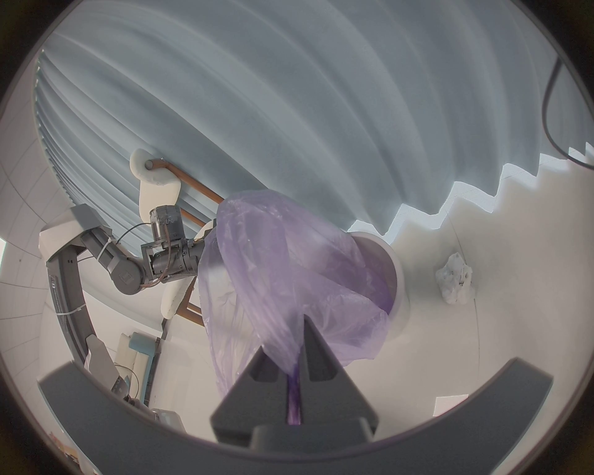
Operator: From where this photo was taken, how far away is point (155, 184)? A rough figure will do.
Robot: 35 cm.
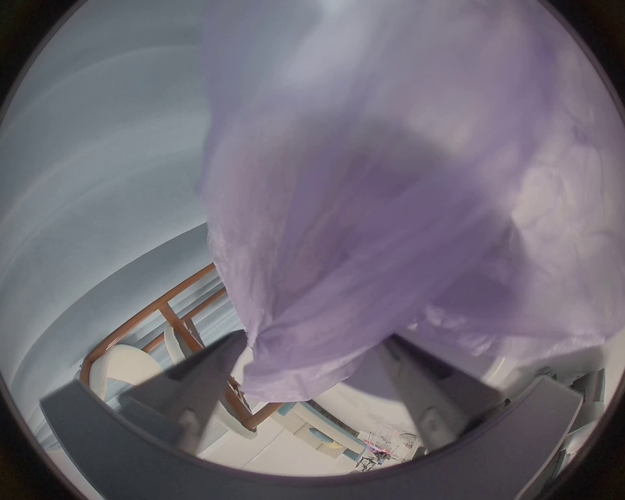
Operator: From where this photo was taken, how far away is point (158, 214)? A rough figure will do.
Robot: 22 cm.
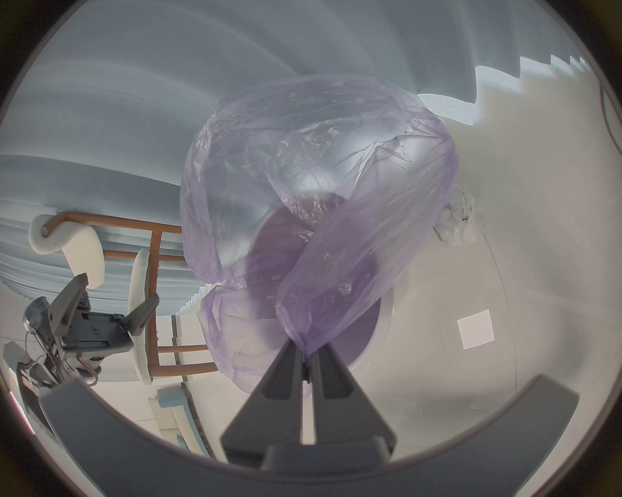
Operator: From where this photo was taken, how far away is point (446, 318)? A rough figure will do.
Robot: 25 cm.
